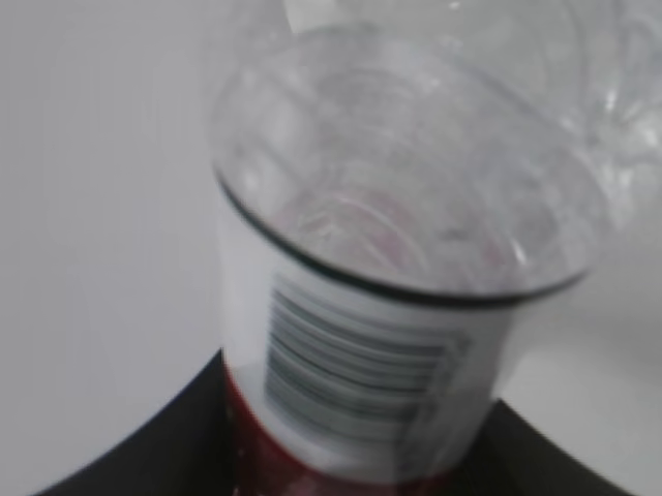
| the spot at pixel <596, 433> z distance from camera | 263 mm. |
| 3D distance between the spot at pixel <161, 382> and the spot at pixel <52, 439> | 61 mm. |
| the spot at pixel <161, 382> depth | 302 mm. |
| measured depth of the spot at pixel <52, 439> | 274 mm. |
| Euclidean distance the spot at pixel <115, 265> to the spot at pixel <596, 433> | 278 mm. |
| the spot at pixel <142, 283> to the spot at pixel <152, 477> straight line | 253 mm. |
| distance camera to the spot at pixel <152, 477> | 67 mm. |
